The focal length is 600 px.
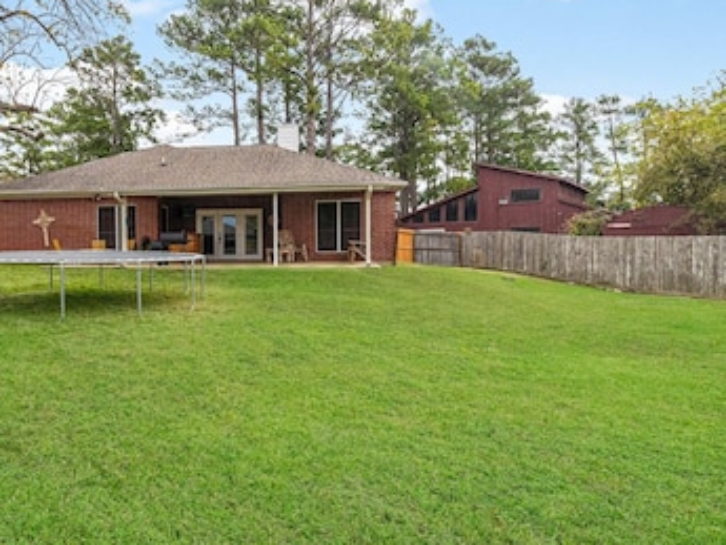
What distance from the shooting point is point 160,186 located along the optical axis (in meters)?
16.9

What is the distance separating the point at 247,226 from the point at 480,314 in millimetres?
10691

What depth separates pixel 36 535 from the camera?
8.96 ft

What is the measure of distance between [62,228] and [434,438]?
17245 mm

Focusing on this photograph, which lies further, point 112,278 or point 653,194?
point 653,194

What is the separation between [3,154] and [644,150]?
3407 centimetres

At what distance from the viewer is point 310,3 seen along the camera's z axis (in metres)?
30.6

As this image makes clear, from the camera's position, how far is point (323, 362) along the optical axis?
20.9ft

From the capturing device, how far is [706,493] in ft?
12.9

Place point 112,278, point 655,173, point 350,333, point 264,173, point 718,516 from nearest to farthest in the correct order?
1. point 718,516
2. point 350,333
3. point 112,278
4. point 264,173
5. point 655,173

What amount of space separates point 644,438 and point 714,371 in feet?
9.74

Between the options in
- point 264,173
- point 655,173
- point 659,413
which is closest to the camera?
point 659,413

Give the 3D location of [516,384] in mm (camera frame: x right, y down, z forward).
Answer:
(1375, 1039, 6048)

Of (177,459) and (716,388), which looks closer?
(177,459)

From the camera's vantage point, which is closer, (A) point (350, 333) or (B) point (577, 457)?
(B) point (577, 457)

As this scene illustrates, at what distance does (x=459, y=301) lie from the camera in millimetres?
11541

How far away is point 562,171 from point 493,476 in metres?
46.6

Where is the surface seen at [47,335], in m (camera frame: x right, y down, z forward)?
(-3.81, 0.77, 6.67)

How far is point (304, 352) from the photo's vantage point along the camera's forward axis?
6.74 metres

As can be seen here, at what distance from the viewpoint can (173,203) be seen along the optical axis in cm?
1873

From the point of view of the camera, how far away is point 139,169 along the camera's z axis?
18652 millimetres

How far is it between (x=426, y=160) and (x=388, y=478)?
3355 cm

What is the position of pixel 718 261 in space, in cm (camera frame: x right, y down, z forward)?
(766, -28, 1496)
